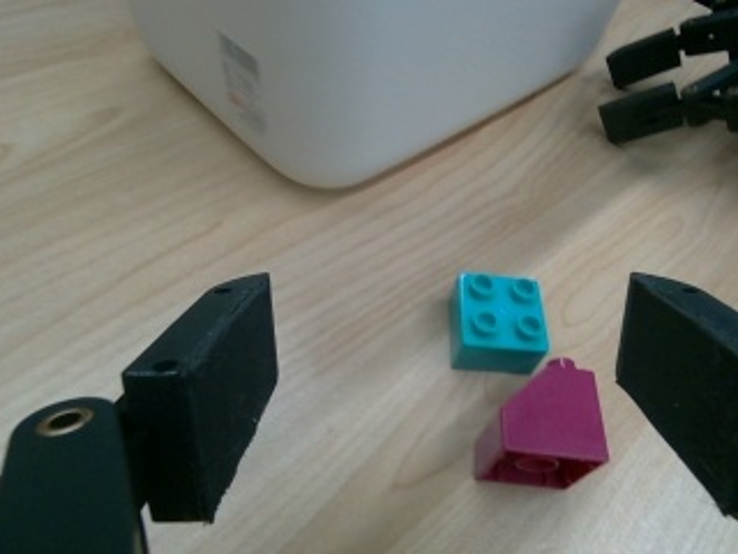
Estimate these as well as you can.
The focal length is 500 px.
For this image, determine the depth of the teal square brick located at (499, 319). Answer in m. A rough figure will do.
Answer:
About 0.17 meters from the camera.
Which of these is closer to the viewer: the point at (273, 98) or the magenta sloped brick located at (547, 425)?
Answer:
Should be the magenta sloped brick located at (547, 425).
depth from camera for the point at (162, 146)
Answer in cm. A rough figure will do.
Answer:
Its depth is about 24 centimeters.
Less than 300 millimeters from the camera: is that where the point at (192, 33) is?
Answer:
Yes
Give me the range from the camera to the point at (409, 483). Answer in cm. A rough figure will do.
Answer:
The camera is 16 centimeters from the point at (409, 483).
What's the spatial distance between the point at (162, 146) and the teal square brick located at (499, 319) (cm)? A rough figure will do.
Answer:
Estimated: 18 centimeters.
